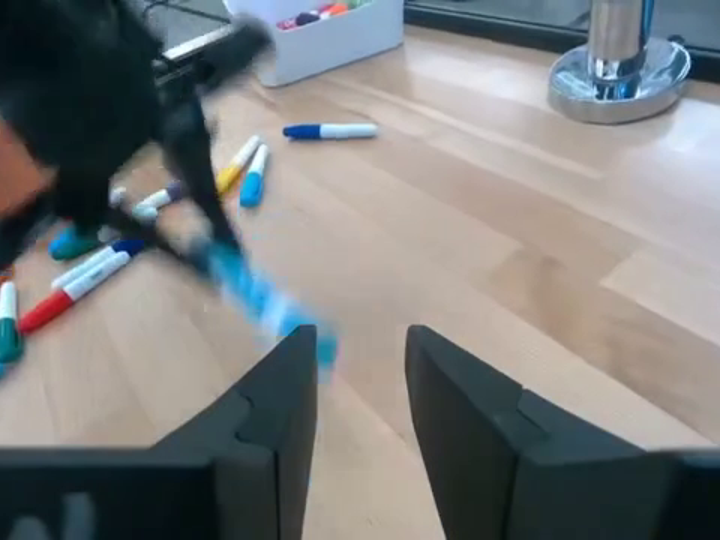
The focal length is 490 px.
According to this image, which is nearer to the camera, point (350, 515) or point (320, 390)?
point (350, 515)

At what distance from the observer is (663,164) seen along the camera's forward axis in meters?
0.339

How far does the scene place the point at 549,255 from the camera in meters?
0.294

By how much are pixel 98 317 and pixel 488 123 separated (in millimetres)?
335

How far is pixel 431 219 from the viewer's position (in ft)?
1.102

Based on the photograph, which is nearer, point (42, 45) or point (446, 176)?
point (42, 45)

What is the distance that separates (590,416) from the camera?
0.722 feet

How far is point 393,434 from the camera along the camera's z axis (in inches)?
8.92

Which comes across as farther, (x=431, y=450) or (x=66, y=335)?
(x=66, y=335)

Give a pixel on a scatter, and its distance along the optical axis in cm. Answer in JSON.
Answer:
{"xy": [69, 278], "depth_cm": 33.4}

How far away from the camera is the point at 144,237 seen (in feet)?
0.709

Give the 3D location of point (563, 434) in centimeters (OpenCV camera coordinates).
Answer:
(2.6, 2.1, 6.4)

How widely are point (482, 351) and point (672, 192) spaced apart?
17.3 centimetres

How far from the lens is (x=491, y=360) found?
0.248 m

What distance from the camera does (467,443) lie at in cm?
7.6

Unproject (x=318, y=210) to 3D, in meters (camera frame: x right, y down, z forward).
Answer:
(-0.031, -0.044, 0.364)

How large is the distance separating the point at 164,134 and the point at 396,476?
0.180 metres

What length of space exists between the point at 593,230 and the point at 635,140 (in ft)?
0.354
